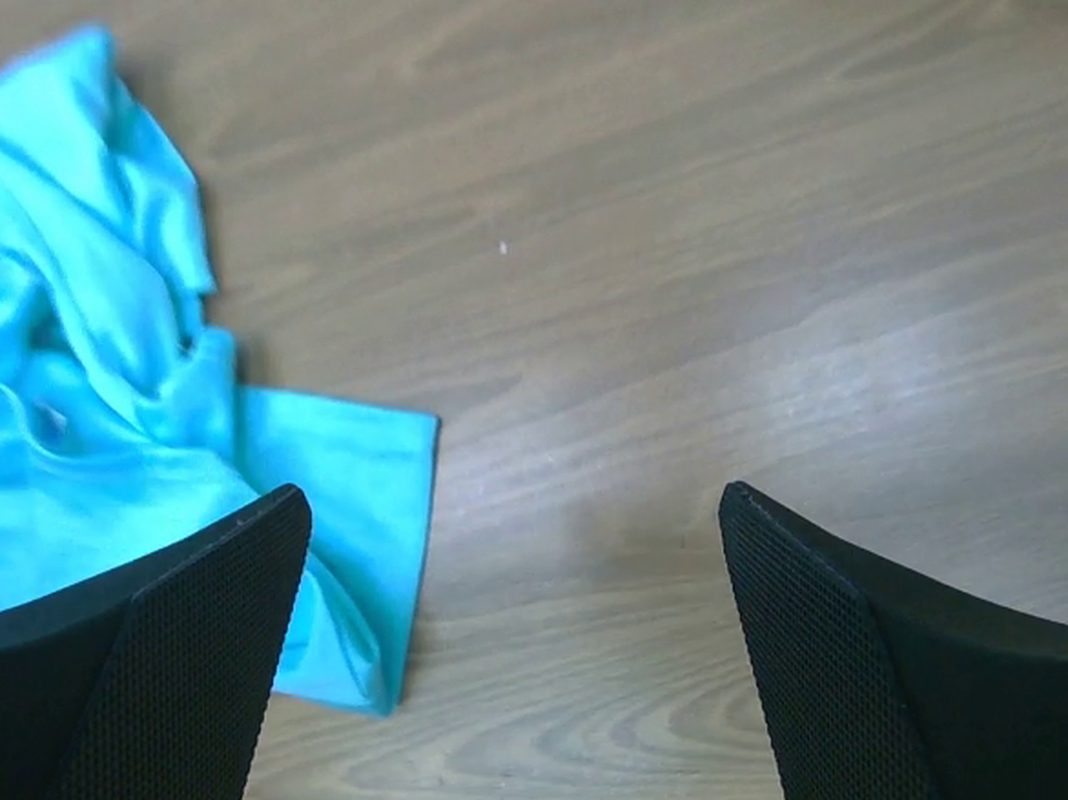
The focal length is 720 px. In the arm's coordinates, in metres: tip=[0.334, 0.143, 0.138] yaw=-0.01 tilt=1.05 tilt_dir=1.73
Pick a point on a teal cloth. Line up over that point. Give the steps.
Teal cloth: at (106, 434)
Where the gripper would land: (614, 507)
Gap right in the picture ≈ -0.194 m
Gap up in the picture ≈ 0.030 m
Picture right, in the arm's axes = (cos(yaw), sin(yaw)) = (cos(-0.01), sin(-0.01)) = (1.000, -0.010)
Picture up, in the arm's axes = (-sin(yaw), cos(yaw)) = (0.010, 1.000)
Move = gap right * picture right + gap up * picture up = -0.194 * (1.000, -0.010) + 0.030 * (0.010, 1.000) = (-0.194, 0.032) m
New position = tip + move = (0.334, 0.143) + (-0.194, 0.032) = (0.140, 0.175) m
Length of the move = sqrt((-0.194)^2 + 0.032^2) = 0.197 m
Lined up before moving (within 0.02 m)? 0.197 >= 0.02, so no
